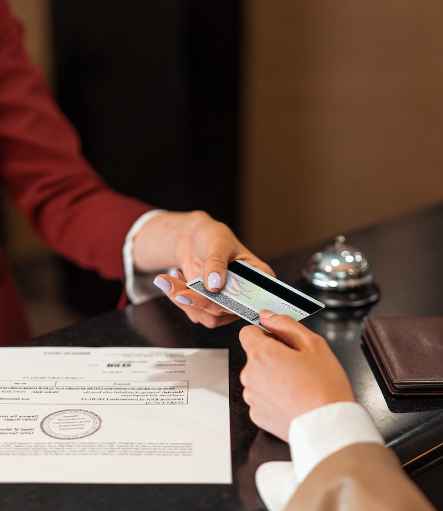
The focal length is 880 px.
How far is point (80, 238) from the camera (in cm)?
82.1
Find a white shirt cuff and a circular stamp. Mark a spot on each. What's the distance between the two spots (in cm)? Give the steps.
White shirt cuff: pixel (128, 256), depth ≈ 76.1 cm
Circular stamp: pixel (71, 424), depth ≈ 52.9 cm
Gap in the image plane ≈ 10.2 cm
Depth gap = 76.1 − 52.9 = 23.2 cm
Total distance = √(gap in the image plane² + depth gap²) = √(10.2² + 23.2²) = 25.3 cm
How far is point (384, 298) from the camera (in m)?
0.703
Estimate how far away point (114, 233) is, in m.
0.779
